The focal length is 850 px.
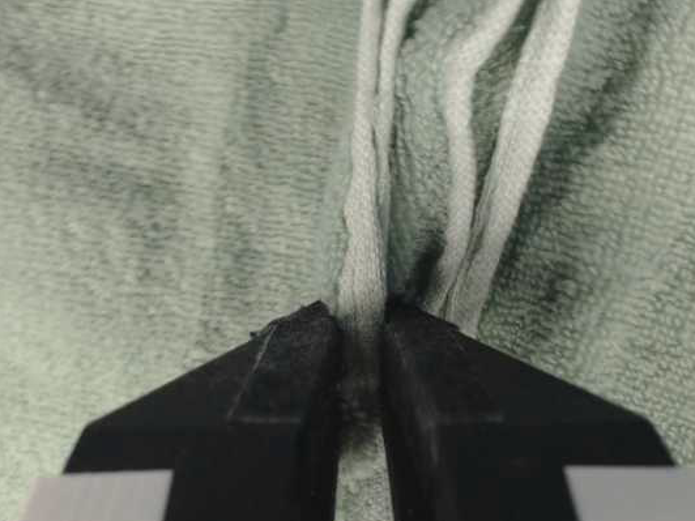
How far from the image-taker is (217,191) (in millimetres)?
174

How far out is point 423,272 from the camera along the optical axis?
0.152 m

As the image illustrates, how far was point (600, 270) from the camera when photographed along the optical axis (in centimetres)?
16.5

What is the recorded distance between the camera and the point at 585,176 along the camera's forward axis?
0.535 feet

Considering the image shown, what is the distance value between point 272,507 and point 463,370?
0.124 feet

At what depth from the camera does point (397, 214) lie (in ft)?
0.496

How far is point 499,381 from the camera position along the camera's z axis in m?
0.101

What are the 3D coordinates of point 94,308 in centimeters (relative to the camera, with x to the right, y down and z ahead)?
(-5.4, 1.0, 18.0)

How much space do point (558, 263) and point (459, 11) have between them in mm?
51

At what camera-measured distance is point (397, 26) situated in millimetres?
148

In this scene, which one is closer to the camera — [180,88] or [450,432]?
[450,432]

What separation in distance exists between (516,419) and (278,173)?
9.6 centimetres

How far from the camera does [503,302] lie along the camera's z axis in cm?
16.5

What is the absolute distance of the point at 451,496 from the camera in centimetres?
8.0

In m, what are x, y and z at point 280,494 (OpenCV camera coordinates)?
(-0.006, 0.021, 0.076)

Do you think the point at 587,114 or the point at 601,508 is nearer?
the point at 601,508

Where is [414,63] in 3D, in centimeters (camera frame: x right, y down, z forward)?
(1.2, -3.4, 14.8)

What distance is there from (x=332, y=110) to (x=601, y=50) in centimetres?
5.3

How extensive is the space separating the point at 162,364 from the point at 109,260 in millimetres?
25

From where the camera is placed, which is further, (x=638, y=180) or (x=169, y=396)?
(x=638, y=180)

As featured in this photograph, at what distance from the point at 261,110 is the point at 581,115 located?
6.3 cm
